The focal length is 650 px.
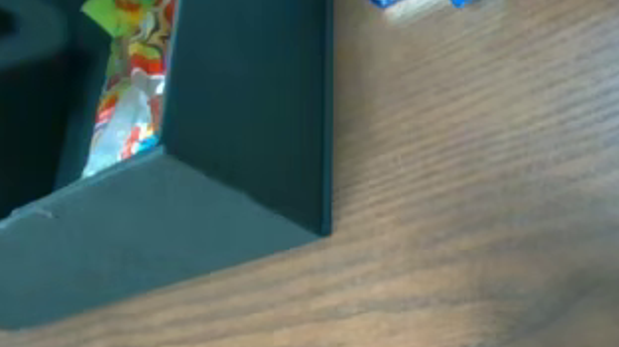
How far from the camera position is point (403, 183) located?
23.4 cm

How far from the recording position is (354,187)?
24.8cm

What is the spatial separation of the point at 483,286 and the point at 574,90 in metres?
0.071

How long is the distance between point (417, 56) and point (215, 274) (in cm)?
12.3

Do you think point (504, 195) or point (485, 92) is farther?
point (485, 92)

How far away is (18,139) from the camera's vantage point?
382mm

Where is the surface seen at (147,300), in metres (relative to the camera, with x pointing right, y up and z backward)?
(-0.071, -0.058, -0.297)

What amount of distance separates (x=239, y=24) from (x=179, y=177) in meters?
0.070

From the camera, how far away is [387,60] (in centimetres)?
26.6

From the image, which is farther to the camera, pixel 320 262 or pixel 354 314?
pixel 320 262

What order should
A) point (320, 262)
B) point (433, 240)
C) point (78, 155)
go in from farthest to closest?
point (78, 155) > point (320, 262) > point (433, 240)

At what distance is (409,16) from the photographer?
0.269 m

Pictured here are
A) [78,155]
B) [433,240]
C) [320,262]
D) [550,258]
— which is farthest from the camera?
[78,155]

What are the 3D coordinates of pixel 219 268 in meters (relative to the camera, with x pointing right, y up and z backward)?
(-0.036, -0.040, -0.272)

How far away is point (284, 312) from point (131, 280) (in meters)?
0.077

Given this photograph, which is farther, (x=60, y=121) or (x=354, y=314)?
(x=60, y=121)

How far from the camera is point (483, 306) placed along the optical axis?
192mm

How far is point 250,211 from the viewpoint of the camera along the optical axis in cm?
22.9

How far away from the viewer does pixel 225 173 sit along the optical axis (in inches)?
8.53

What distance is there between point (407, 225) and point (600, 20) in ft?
0.312

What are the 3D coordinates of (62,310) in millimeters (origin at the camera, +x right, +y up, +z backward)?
(-119, -67, -327)

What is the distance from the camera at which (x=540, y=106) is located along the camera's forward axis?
21.0 centimetres

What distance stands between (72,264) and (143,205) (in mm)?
67
